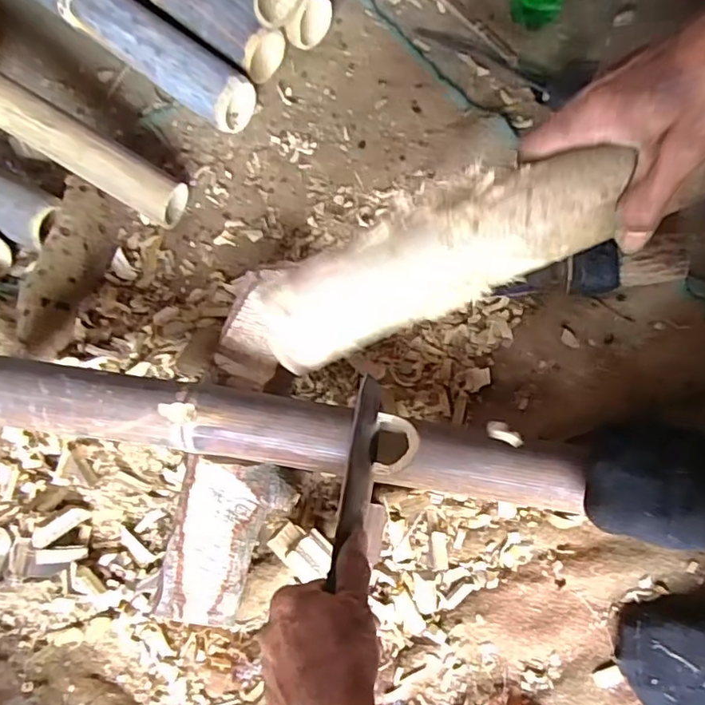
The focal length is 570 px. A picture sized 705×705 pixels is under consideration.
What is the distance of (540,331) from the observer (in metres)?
0.55

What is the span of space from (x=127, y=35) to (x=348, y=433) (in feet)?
1.62

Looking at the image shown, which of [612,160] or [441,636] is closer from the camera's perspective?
[612,160]

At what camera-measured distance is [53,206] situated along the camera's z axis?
0.61m

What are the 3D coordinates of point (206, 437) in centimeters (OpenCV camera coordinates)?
(-11.5, 7.2, 45.7)

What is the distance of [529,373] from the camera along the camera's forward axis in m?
0.54

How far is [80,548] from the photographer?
511 mm

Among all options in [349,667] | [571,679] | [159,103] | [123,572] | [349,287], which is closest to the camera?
[349,667]

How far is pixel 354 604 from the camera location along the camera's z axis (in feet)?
1.21

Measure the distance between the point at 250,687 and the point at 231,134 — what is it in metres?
0.56

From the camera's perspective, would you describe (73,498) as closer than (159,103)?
Yes

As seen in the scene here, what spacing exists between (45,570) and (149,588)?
0.09 m

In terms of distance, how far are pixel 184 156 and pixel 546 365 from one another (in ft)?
1.47

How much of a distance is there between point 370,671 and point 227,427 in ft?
0.71

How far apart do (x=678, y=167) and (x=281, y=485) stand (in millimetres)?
373

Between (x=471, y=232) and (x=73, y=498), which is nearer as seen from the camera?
(x=471, y=232)

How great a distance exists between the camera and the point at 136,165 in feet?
1.98

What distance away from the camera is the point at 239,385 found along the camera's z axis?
0.50 meters

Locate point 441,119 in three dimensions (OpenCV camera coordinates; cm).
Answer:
(10.1, -24.7, 65.9)

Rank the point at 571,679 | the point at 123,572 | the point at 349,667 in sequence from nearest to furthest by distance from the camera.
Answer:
the point at 349,667 → the point at 571,679 → the point at 123,572

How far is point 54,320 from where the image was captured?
1.871 feet

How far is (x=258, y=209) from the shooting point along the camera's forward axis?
0.64m

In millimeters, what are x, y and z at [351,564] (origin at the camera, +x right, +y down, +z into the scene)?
(0, 156, 396)
